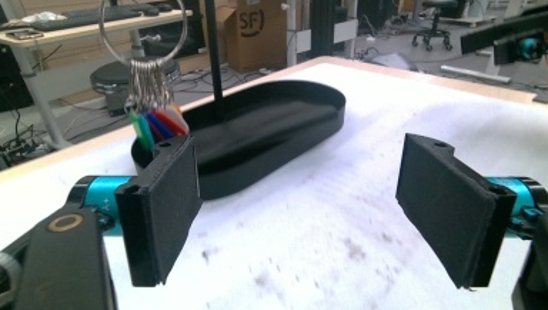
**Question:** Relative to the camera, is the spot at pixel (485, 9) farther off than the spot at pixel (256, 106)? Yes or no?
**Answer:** yes

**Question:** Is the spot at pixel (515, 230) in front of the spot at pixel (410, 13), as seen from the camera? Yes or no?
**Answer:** yes

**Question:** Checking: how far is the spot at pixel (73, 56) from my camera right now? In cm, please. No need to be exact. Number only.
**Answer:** 158

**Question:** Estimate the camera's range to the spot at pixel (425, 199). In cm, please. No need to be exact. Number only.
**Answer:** 9

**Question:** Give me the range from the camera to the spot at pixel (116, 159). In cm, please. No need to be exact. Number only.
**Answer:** 37

